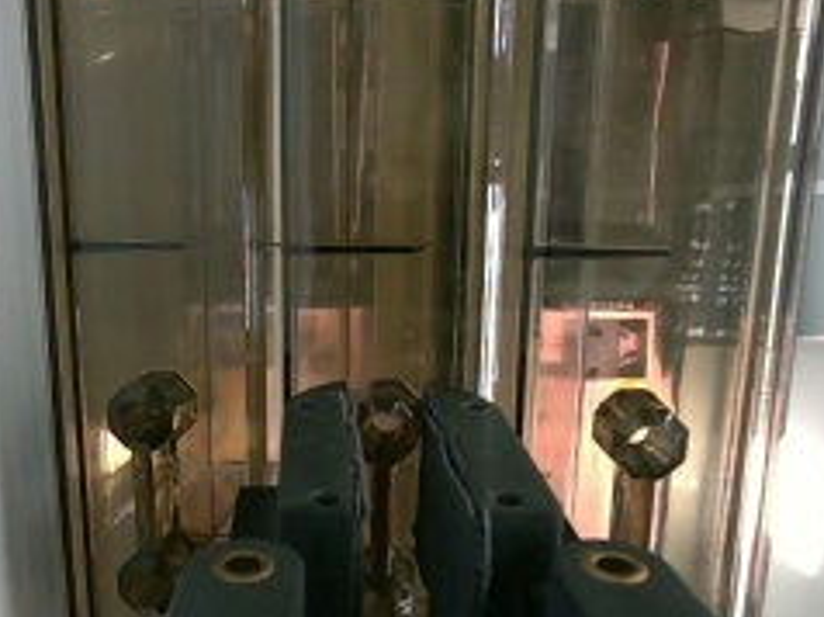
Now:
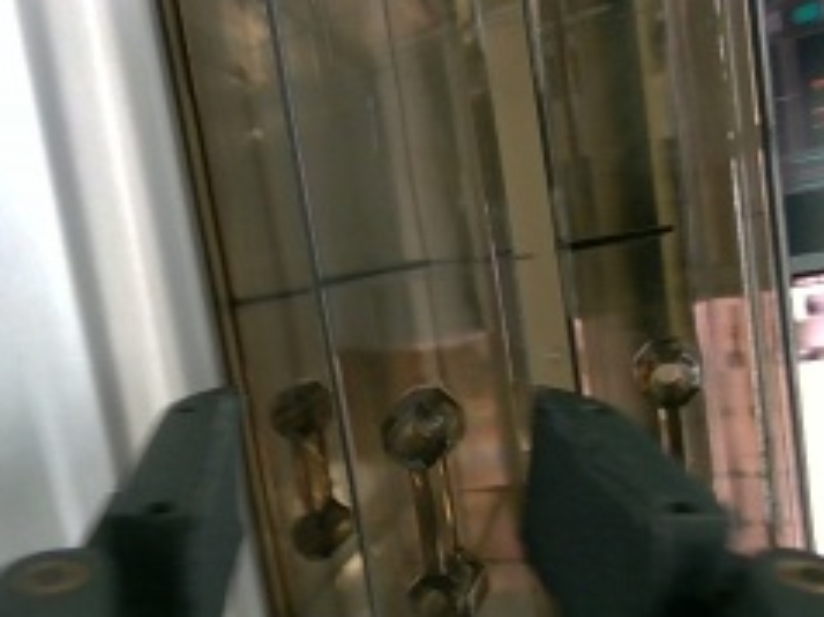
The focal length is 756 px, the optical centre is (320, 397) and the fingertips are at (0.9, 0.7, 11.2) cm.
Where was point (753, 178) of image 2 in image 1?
[773, 200]
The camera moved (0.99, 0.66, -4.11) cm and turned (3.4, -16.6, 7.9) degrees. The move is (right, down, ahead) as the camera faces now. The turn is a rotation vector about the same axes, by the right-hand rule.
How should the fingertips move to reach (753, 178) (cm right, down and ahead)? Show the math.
Same point in image 1: (773, 200)
Lens distortion: small
Without the rotation = (773, 200) rotated by (-3.4, 16.6, -7.9) degrees = (1090, 112)
Shift in x = 1090 - 753 = 337 px
Pixels from centre = 1090 - 320 = 770 px
Depth = (focal length * move right - pixels from centre * move ahead) / shift = (756 * 0.99 - 770 * (-4.11)) / 337 = (748.44 - (-3164.7)) / 337 = 3913.14 / 337 = 11.6 cm
Right of the camera = (x - centre x) * depth / focal length = (753 - 320) * 11.6 / 756 = 6.6 cm
Down from the camera = (y - centre y) * depth / focal length = (178 - 397) * 11.6 / 756 = -3.4 cm
From the fingertips = (right, down, depth) - fingertips = (6.6, -3.4, 11.6) - (0.9, 0.7, 11.2) = (5.7, -4.1, 0.4) cm
Would closing now pinch that exact spot? no
